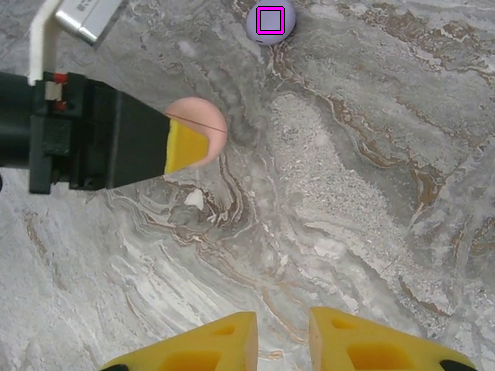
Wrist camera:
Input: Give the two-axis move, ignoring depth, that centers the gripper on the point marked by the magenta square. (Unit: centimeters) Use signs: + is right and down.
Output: -1, -8
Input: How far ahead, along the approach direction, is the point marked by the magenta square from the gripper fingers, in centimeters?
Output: 30
